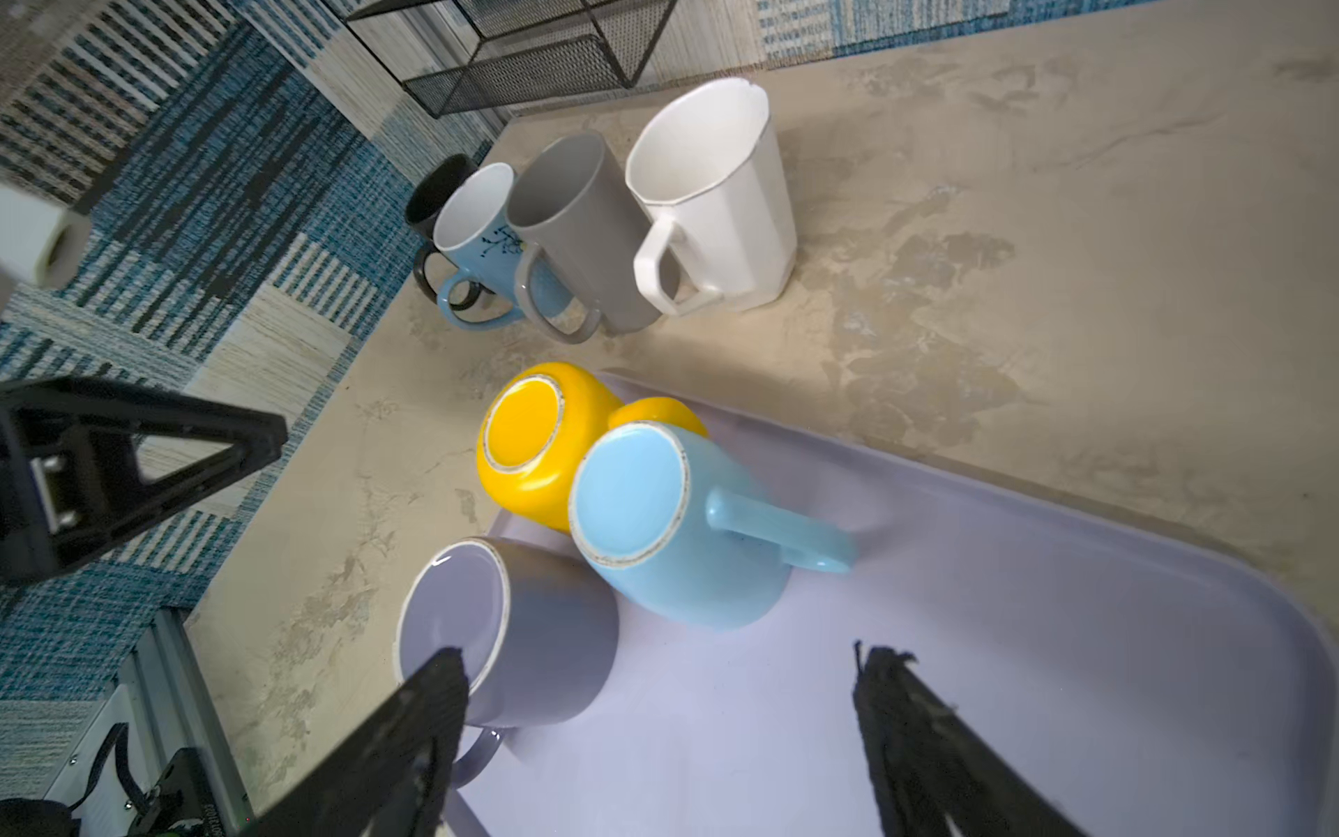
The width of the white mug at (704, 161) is 3 inches.
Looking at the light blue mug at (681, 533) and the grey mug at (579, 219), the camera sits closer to the light blue mug.
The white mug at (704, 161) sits 12 inches from the camera.
